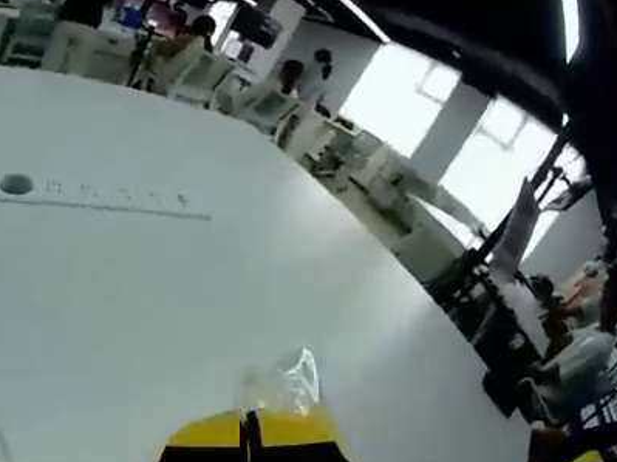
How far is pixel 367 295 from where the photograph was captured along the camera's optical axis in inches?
19.36

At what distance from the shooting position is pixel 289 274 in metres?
0.413

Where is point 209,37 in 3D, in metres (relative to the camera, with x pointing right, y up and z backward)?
(-0.688, 1.524, -2.143)

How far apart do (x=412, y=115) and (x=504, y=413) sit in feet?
16.632

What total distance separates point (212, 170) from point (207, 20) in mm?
2246

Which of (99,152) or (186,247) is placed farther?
(99,152)

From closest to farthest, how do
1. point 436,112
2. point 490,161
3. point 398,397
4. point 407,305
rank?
point 398,397, point 407,305, point 490,161, point 436,112

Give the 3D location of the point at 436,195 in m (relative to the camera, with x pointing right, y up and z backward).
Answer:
(1.889, 0.534, -4.514)

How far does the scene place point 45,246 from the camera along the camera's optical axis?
0.700 feet

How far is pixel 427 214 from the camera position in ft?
6.742

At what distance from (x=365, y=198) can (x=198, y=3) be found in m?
3.446

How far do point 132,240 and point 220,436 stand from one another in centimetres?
26.5

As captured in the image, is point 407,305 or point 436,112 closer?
point 407,305

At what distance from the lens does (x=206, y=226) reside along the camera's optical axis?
0.391m

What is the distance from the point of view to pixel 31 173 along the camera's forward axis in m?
0.268

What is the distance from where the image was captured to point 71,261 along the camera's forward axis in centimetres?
22.1

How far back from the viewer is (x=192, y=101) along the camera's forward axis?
234.2 centimetres

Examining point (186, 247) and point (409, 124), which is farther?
point (409, 124)

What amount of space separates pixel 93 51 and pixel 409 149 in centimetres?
435.6

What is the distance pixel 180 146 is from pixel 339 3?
19.323 ft

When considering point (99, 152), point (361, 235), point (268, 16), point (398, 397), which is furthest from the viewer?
point (268, 16)

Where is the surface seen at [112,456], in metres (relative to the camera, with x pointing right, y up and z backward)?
(-0.106, -0.129, -0.128)

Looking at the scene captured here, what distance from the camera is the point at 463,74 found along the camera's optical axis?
14.313 ft
